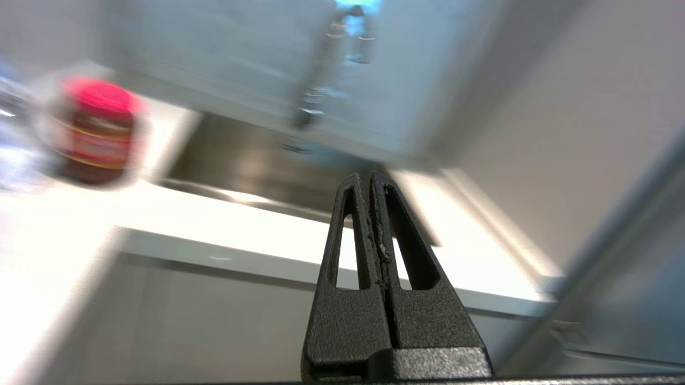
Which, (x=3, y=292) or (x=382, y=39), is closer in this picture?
(x=3, y=292)

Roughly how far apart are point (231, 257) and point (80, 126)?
0.727 feet

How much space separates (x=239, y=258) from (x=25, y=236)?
0.214m

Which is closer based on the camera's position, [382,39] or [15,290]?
[15,290]

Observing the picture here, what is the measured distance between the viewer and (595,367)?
53.4cm

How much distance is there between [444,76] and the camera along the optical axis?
87.6 centimetres

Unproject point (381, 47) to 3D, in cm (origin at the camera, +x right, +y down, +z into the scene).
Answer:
(9.6, -35.4, 82.6)

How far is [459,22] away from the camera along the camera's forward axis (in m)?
0.812

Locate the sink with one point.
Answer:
(241, 166)

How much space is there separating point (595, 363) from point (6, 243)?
31.02 inches

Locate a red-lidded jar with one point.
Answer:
(99, 131)

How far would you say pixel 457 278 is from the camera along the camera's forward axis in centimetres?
52.6

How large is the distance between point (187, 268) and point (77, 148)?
191 mm

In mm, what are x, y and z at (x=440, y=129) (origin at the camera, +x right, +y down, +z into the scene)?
(269, -178, 936)

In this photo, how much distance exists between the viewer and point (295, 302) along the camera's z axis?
0.501m

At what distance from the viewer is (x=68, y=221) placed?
370mm

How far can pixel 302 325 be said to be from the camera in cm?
53.0

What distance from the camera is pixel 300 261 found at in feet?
1.471
